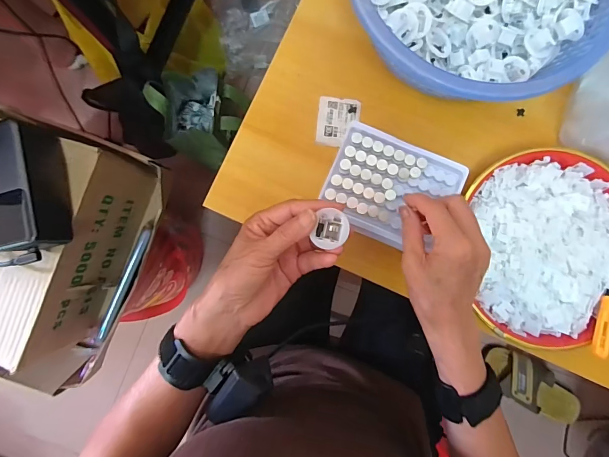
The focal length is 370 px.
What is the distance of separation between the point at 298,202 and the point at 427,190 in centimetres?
14.4

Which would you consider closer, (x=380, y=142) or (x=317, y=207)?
(x=317, y=207)

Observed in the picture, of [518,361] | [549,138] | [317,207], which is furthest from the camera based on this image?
[518,361]

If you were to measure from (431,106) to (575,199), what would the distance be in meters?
0.194

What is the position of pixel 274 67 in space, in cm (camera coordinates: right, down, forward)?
(-3.3, -18.8, 43.1)

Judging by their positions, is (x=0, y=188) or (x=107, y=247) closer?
(x=0, y=188)

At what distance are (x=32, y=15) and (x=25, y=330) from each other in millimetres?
624

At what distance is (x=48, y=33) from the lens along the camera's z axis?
2.502 ft

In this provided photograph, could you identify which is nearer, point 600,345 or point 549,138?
point 600,345

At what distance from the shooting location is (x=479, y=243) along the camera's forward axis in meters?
0.291

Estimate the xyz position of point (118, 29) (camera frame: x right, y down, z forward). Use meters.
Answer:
(-0.246, -0.266, 0.510)

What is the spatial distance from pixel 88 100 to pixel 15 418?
856mm

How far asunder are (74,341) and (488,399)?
51.6 cm

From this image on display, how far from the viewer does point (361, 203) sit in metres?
0.355

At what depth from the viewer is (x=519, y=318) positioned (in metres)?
0.393

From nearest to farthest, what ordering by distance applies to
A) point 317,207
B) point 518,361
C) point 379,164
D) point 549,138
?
point 317,207 → point 379,164 → point 549,138 → point 518,361

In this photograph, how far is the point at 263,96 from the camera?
43.1 cm

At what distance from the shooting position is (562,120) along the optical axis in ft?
1.375

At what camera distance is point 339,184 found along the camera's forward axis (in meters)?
0.359

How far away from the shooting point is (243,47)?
2.972 ft

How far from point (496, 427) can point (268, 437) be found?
0.650ft

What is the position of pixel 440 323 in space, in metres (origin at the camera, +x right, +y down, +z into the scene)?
(0.113, 0.078, 0.293)

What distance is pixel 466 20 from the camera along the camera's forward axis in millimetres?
359
